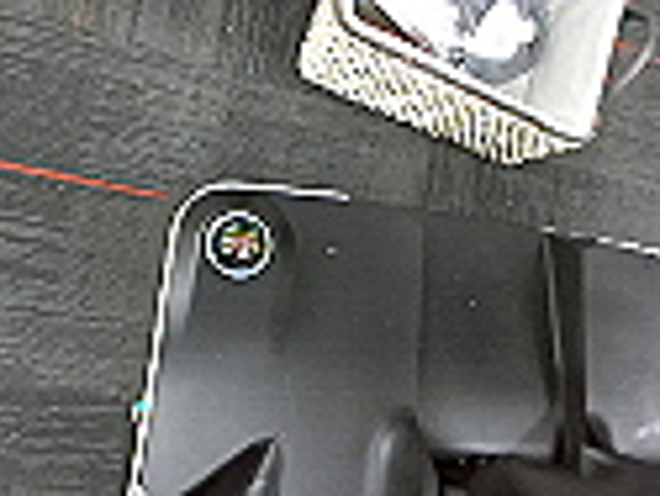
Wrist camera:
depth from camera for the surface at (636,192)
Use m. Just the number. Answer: 0.872
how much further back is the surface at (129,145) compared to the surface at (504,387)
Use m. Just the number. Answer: 0.153
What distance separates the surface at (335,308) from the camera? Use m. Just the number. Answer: 0.420
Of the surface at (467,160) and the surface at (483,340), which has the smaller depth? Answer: surface at (483,340)
